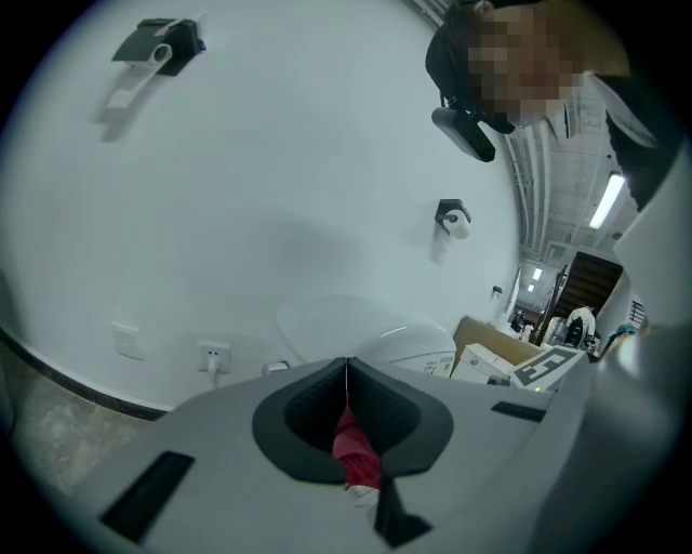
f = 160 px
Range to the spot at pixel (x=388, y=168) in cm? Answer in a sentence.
Looking through the camera, the spot at pixel (x=388, y=168) is about 45.5 cm away.
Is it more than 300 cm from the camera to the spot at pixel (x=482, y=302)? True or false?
False.
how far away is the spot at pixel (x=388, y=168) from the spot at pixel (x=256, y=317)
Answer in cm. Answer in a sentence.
The distance of the spot at pixel (x=256, y=317) from the spot at pixel (x=388, y=168) is about 58.3 cm.
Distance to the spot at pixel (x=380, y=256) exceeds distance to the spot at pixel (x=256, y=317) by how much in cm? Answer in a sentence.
The depth offset of the spot at pixel (x=380, y=256) relative to the spot at pixel (x=256, y=317) is 14.8 cm.
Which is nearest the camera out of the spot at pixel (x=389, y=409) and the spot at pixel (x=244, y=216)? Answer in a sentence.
For the spot at pixel (x=389, y=409) versus the spot at pixel (x=244, y=216), closer to the camera is the spot at pixel (x=389, y=409).
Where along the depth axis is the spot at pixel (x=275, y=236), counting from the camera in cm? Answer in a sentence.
The scene depth at the spot at pixel (x=275, y=236) is 35.6 cm.
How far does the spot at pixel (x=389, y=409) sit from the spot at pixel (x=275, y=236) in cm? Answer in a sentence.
A string stretched from the spot at pixel (x=275, y=236) to the spot at pixel (x=389, y=409) would measure 37.8 cm.
